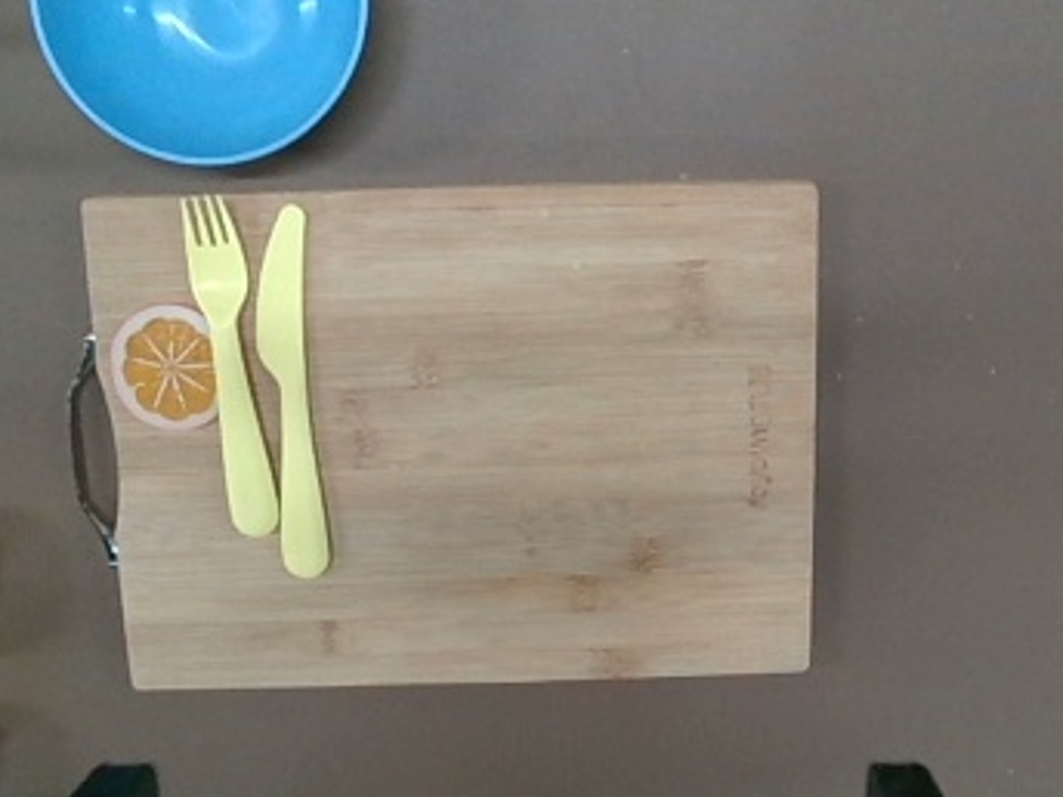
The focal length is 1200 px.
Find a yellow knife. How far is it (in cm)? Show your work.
Position in the image: (282, 279)
Edge pixels: (276, 221), (303, 576)
Size in the image = sqrt((303 - 276)**2 + (576 - 221)**2) = 356 px
Real size ~ 16.6 cm
Depth = focal length * real size / size in the image = 1200 * 16.6 / 356 = 56.0 cm
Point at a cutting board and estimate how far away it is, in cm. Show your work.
Position in the image: (563, 372)
Edge pixels: (116, 443), (814, 427)
Size in the image = sqrt((814 - 116)**2 + (443 - 427)**2) = 698 px
Real size ~ 32.6 cm
Depth = focal length * real size / size in the image = 1200 * 32.6 / 698 = 56.0 cm
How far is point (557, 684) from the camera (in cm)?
59.3
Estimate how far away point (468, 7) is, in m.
0.536
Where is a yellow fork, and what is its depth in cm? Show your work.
Position in the image: (220, 279)
Edge pixels: (205, 195), (263, 533)
Size in the image = sqrt((263 - 205)**2 + (533 - 195)**2) = 343 px
Real size ~ 15.8 cm
Depth = focal length * real size / size in the image = 1200 * 15.8 / 343 = 55.3 cm
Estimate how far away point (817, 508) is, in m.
0.583
